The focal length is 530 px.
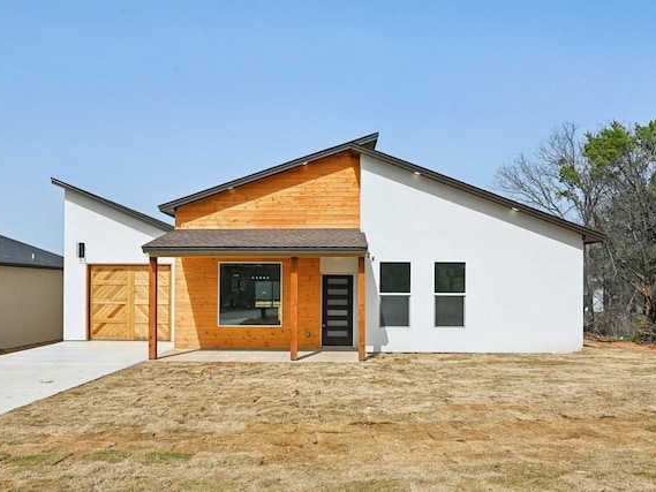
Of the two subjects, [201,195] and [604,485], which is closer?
[604,485]

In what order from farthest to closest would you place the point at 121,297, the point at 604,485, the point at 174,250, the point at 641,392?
1. the point at 121,297
2. the point at 174,250
3. the point at 641,392
4. the point at 604,485

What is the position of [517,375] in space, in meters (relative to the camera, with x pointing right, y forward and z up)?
(3.69, 10.45, -2.52)

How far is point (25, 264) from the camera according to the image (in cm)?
1548

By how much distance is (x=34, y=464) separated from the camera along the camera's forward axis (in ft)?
16.7

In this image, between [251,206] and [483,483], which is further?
[251,206]

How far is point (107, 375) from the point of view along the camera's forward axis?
10249 mm

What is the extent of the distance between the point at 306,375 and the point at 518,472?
229 inches

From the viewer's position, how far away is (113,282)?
15663 mm

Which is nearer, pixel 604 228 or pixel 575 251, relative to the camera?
pixel 575 251

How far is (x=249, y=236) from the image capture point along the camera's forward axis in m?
13.0

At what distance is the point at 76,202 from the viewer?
51.2 ft

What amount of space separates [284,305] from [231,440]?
781 centimetres

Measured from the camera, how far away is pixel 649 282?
18.1 meters

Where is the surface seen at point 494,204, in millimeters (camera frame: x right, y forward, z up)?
(4191, 13496, 1049)

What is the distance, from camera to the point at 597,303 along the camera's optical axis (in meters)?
22.5

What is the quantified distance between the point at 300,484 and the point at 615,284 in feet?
63.0

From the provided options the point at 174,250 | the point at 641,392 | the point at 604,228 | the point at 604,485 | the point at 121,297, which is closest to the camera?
the point at 604,485

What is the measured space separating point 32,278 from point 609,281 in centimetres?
2052

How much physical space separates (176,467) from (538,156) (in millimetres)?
23763

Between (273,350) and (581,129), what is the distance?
18.1m

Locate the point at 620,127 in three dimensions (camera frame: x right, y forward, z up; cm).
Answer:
(1118, 2050, 454)

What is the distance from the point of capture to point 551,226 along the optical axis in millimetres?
13539
